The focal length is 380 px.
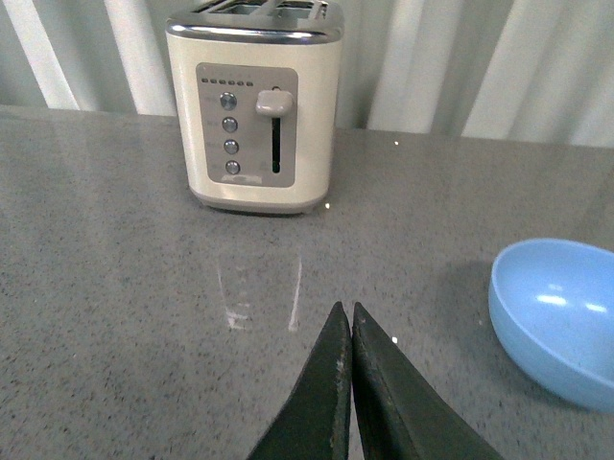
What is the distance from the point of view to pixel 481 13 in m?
0.530

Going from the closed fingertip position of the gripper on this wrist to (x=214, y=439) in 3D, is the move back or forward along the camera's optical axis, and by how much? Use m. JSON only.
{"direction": "forward", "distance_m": 0.115}

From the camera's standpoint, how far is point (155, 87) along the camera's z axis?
24.33 inches

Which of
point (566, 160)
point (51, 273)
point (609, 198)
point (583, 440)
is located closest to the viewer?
point (583, 440)

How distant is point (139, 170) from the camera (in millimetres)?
491

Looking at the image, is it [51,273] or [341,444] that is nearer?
[341,444]

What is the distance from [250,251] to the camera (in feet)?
1.178

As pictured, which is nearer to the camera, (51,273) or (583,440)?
(583,440)

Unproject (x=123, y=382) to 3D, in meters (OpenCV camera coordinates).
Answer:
(-0.117, 0.094, 0.243)

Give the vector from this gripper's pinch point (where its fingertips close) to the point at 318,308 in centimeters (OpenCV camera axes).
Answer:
(0.1, 3.6, 20.2)

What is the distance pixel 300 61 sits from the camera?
30.4 centimetres

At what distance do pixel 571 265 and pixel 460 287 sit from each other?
84mm

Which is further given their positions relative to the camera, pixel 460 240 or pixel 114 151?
pixel 114 151

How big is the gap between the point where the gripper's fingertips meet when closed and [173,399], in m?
0.181

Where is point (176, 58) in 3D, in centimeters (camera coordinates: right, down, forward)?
(-10.9, -14.8, 31.7)

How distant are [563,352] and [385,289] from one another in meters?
0.135

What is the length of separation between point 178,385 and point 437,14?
55.2cm

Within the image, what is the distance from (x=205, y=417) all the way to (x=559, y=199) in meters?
0.472

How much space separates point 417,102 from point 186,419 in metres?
0.550

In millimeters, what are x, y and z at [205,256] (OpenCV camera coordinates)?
(-92, 19, 352)

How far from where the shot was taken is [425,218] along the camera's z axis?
0.421 meters

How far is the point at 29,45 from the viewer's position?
1.936ft

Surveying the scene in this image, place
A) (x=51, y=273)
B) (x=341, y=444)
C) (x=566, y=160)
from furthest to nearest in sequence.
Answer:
(x=566, y=160)
(x=51, y=273)
(x=341, y=444)

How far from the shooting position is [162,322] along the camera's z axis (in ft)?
0.935

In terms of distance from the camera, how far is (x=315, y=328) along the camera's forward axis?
0.287 m

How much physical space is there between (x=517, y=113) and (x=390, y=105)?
206mm

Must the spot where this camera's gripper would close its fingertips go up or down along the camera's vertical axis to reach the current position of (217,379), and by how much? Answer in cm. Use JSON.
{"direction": "down", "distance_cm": 7.2}
